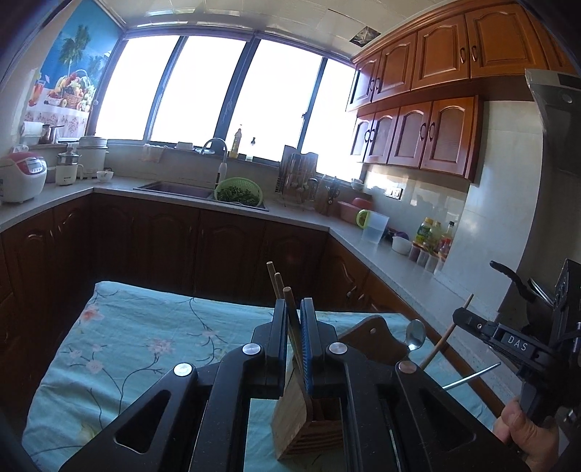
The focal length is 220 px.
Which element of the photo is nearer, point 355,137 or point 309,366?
point 309,366

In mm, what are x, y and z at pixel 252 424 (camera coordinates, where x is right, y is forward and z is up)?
(-44, 191, -195)

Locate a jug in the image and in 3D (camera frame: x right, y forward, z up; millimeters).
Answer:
[373, 227], at (457, 1214, 121)

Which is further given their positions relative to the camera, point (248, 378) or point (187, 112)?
point (187, 112)

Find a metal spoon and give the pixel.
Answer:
(415, 334)

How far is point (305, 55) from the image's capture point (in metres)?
1.440

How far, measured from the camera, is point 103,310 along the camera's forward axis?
0.263m

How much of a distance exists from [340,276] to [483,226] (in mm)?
696

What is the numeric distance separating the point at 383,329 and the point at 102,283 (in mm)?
464

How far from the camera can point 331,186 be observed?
5.429 ft

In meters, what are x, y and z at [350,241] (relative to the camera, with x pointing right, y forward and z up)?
(0.275, 1.042, 0.034)

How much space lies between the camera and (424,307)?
1.763 feet

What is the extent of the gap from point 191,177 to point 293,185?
2.523 feet

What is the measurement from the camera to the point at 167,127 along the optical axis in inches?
55.60

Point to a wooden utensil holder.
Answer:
(297,417)

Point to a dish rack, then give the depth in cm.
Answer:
(297, 177), 157.2 cm

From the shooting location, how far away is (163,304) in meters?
0.338

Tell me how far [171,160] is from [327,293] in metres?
1.443

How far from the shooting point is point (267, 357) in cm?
7.4

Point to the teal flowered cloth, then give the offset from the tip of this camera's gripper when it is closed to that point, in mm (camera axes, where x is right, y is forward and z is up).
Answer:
(145, 345), offset (-203, 114, -99)

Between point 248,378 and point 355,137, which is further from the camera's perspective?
point 355,137

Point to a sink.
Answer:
(174,188)

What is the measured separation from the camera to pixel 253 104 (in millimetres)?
1526
